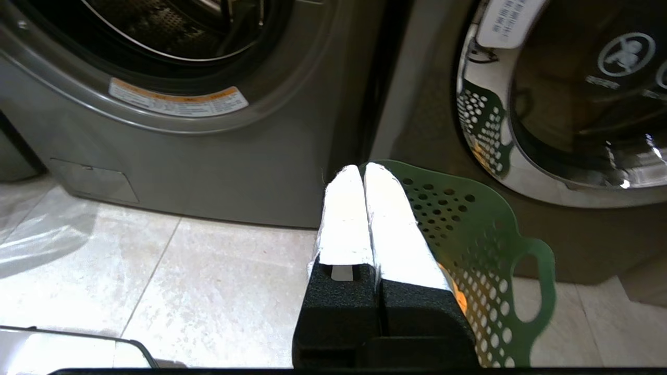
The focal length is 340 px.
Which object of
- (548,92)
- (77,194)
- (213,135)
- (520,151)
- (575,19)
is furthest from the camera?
(77,194)

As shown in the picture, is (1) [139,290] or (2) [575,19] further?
(1) [139,290]

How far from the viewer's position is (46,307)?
662 mm

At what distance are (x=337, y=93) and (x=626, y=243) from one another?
0.66m

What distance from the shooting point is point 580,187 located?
560mm

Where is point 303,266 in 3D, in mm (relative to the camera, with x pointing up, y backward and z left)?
(-191, -795, 79)

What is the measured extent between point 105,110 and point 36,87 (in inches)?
4.26

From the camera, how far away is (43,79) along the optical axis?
1.809 ft

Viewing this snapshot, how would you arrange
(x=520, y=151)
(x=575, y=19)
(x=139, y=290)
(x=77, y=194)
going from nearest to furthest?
(x=575, y=19), (x=520, y=151), (x=139, y=290), (x=77, y=194)

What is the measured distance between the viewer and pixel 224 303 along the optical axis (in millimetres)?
712

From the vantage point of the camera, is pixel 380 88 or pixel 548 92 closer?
pixel 548 92

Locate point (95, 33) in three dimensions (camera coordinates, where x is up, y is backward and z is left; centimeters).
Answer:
(25.3, -56.4, 40.6)

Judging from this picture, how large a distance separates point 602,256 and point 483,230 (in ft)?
1.09

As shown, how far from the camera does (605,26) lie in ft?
1.27

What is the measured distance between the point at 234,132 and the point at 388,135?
270 mm

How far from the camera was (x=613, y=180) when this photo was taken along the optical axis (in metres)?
0.55

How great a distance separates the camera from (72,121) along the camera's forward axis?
0.62m

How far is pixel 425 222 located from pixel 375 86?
0.30 meters

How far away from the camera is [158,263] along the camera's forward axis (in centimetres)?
75.3

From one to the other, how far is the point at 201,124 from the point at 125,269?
1.294ft

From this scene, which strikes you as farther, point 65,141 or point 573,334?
point 573,334

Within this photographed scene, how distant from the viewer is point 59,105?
59.1cm

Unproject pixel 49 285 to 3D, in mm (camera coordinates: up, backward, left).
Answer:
(-209, -691, 594)
